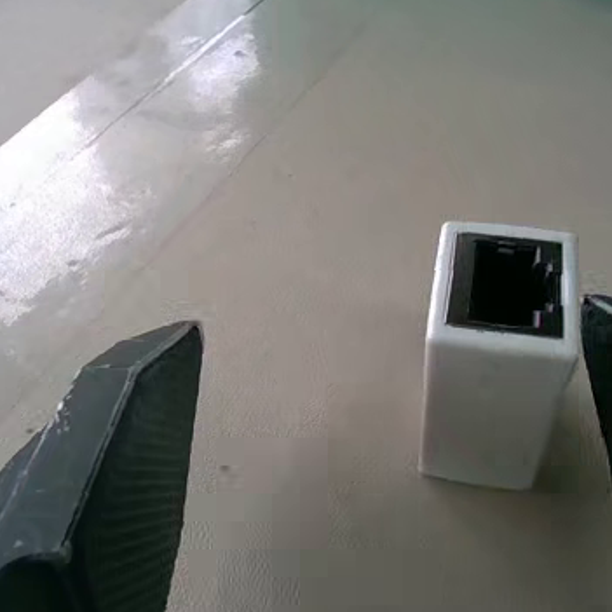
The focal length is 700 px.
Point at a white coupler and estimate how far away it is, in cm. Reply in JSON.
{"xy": [503, 353], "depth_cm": 7.9}
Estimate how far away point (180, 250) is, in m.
0.143
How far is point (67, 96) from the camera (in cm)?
18.7
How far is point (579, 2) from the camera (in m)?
0.199
